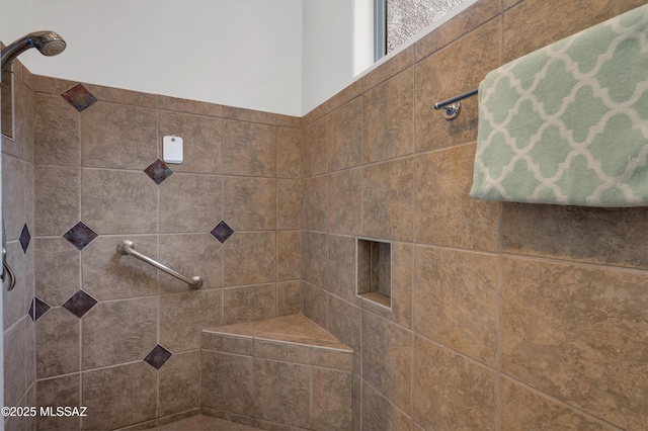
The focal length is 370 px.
**Question:** From this vantage point, how far off is the spot at (136, 294)? Reply in plain English.
**Answer:** Estimated at 1.69 m.

**Question:** From this vantage point, how far off is the recessed shower niche at (374, 271)? Reply in plain English.
**Answer:** Estimated at 1.61 m.

**Question:** From this vantage point, how far off is the spot at (66, 257)? Reply in plain English.
**Answer:** Estimated at 1.56 m.

**Question:** From this vantage point, how far off is the spot at (140, 337)? Reply in plain English.
**Answer:** Estimated at 1.70 m.

**Question:** From this vantage point, how far off is the spot at (49, 197)? Reply in plain English.
**Answer:** Estimated at 1.53 m.

**Question:** Not the pixel distance, the real one: how far is the spot at (49, 197) from the recessed shower niche at (374, 271)? Reply in plain English.
**Answer:** Roughly 1.41 m.

